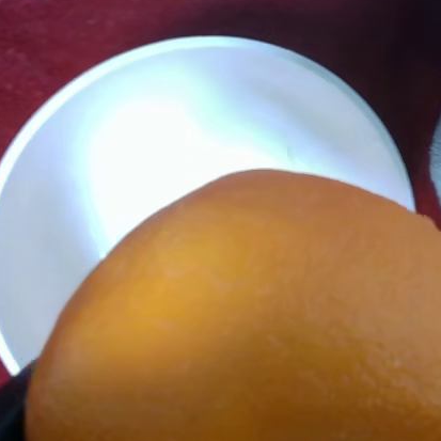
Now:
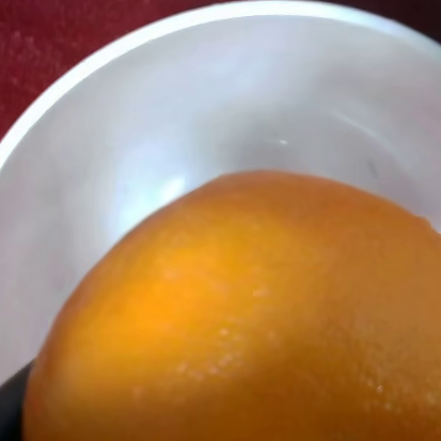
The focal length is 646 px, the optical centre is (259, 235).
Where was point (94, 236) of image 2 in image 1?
[77, 207]
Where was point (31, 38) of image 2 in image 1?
[22, 54]
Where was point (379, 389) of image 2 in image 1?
moved
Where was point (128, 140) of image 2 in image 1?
[102, 133]
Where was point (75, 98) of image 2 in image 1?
[69, 106]
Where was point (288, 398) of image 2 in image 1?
moved
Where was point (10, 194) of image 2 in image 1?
[23, 175]
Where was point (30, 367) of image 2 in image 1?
on the gripper
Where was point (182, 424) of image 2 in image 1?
moved
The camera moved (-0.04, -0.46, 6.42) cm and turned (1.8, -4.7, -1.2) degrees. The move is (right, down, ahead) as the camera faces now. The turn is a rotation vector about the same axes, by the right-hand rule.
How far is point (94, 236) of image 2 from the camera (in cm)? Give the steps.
In image 1: (77, 207)
Lens distortion: small
With the camera's turn undone = (77, 207) rotated by (-1.8, 4.7, 1.2) degrees = (134, 224)
Shift in x = 134 − 94 = 40 px
Pixels from centre = 134 − 259 = -125 px
Depth = (focal length × move right − pixels from centre × move ahead) / shift = (646 × (-0.04) − (-125) × 6.42) / 40 = (-25.84 − (-802.5)) / 40 = 776.66 / 40 = 19.4 cm
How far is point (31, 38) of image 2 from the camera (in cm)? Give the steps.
In image 1: (22, 54)
Lens distortion: small
With the camera's turn undone = (22, 54) rotated by (-1.8, 4.7, 1.2) degrees = (86, 76)
Shift in x = 86 − 31 = 55 px
Pixels from centre = 86 − 259 = -173 px
Depth = (focal length × move right − pixels from centre × move ahead) / shift = (646 × (-0.04) − (-173) × 6.42) / 55 = (-25.84 − (-1110.66)) / 55 = 1084.82 / 55 = 19.7 cm
